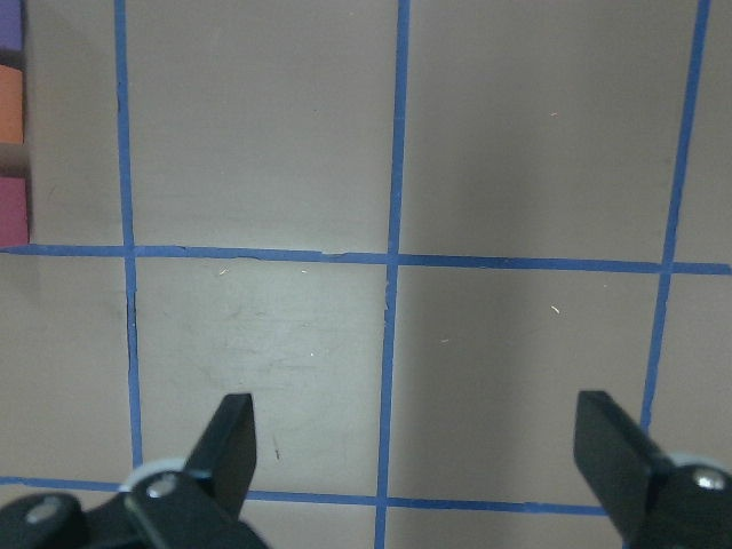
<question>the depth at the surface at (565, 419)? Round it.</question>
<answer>0.50 meters</answer>
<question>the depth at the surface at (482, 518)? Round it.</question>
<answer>0.52 meters</answer>
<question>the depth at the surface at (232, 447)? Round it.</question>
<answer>0.12 meters</answer>
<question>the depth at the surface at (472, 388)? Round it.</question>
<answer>0.50 meters</answer>
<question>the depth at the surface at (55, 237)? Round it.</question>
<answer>0.49 meters</answer>
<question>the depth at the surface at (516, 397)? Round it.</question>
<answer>0.49 meters</answer>
